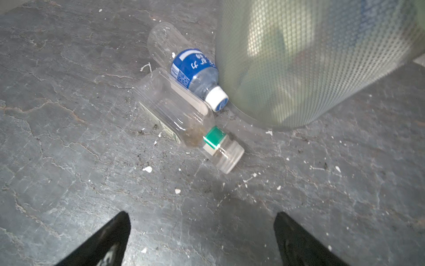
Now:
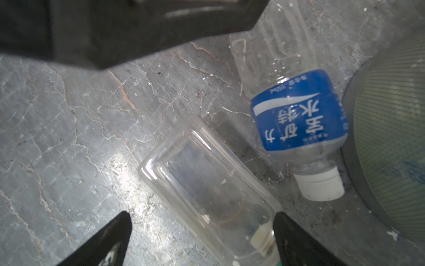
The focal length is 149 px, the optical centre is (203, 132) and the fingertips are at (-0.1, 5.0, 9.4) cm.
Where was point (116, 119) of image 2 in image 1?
[72, 132]
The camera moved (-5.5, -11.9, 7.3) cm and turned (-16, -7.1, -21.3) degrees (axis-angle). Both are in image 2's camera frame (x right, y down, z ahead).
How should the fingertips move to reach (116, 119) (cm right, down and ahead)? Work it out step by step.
In image 1: (72, 132)
Lens distortion: small
With the camera's turn undone = (72, 132) rotated by (16, 7.1, 21.3) degrees = (109, 47)
Shift in y = 47 − 119 = -72 px
Pixels from centre = 47 − 132 = -85 px
Depth = (focal length × move down − pixels from centre × move ahead) ÷ shift = (149 × (-11.9) − (-85) × 7.3) ÷ (-72) = (-1773.1 − (-620.5)) ÷ (-72) = -1152.6 ÷ (-72) = 16.0 cm
Right of the camera ≈ -9.2 cm
Down from the camera ≈ -1.3 cm
From the fingertips = (right, down, depth) − fingertips = (-9.2, -1.3, 16.0) − (-0.1, 5.0, 9.4) = (-9.1, -6.3, 6.6) cm
Between the fingers? no
